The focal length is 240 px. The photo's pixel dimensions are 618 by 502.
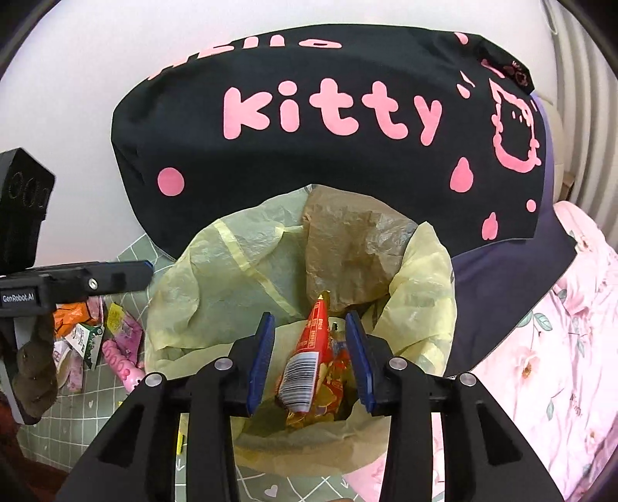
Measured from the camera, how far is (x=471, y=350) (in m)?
0.322

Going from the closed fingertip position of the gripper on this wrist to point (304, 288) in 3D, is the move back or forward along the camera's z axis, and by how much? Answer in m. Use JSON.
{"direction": "forward", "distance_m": 0.061}

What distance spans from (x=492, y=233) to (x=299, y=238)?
0.502m

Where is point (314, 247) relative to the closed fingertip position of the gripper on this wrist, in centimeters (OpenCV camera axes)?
(0.3, -4.6, 4.6)

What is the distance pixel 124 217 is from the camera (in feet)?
1.051

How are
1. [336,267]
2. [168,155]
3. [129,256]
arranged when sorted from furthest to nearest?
[129,256]
[168,155]
[336,267]

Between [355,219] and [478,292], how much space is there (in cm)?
40.7

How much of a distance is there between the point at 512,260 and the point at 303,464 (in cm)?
62.0

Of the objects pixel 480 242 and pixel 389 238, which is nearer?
pixel 389 238

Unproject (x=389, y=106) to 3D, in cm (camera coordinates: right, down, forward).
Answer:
(9.7, -18.3, 23.2)

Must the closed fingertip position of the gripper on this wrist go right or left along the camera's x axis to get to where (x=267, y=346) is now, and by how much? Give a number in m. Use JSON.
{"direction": "left", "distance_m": 0.019}

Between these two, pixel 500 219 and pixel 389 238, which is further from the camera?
pixel 500 219

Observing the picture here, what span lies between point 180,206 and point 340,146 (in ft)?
0.634

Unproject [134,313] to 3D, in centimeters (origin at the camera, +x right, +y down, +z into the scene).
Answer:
(-26.8, 8.2, 28.9)

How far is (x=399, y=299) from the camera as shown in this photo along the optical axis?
12.7 cm

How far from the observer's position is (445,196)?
328mm

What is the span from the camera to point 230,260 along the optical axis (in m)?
0.170

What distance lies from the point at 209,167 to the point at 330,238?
159mm

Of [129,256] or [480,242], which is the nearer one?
[129,256]

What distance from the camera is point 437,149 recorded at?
27.2 centimetres

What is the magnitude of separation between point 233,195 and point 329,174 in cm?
10.7

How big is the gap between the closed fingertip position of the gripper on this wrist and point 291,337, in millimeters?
23

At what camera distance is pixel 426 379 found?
0.222 feet

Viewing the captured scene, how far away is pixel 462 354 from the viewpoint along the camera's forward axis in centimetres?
32.1

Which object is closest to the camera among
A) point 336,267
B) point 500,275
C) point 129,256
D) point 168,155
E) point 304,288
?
point 336,267

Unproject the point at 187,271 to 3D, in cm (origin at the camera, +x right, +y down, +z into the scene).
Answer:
(-9.1, 0.9, 16.2)

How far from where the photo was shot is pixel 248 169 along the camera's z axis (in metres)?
0.234
